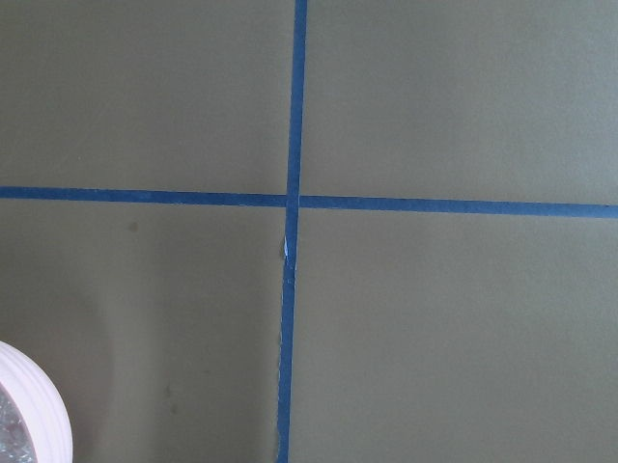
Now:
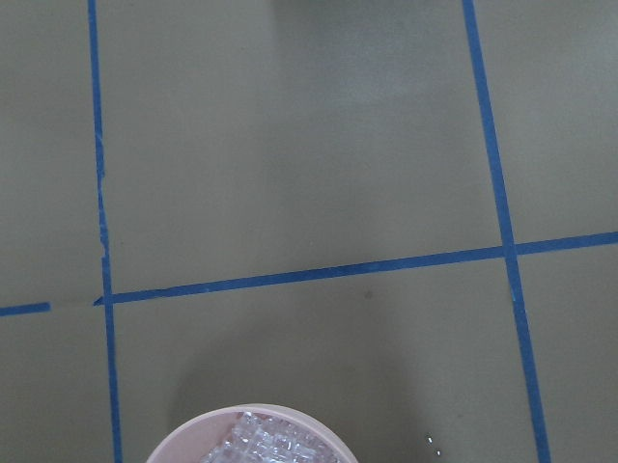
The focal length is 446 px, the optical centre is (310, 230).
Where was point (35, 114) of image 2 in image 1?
out of view
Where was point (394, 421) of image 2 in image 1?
[137, 368]
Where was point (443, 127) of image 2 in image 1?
[250, 52]
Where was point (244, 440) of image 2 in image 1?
out of view
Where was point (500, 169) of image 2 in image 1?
[301, 110]
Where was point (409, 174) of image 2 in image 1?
[204, 98]
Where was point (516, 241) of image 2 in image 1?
[301, 192]
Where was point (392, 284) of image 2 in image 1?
[162, 218]
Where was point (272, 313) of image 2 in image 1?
[20, 231]
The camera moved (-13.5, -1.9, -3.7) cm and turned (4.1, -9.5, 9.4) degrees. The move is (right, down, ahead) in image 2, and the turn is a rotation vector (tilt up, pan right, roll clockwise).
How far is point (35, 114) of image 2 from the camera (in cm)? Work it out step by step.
Same point in image 1: out of view, so can't triangulate
Depth ≈ 51.9 cm
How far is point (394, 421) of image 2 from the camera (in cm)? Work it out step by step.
Same point in image 1: (137, 368)
Lens distortion: small
Without the rotation = (137, 368) rotated by (-4.1, 9.5, -9.4) degrees = (240, 417)
Shift in x = 240 − 394 = -154 px
Pixels from centre = 240 − 310 = -70 px
Depth = (focal length × move right − pixels from centre × move ahead) / shift = (446 × (-13.5) − (-70) × (-3.7)) / (-154) = (-6021 − 259) / (-154) = -6280 / (-154) = 40.8 cm
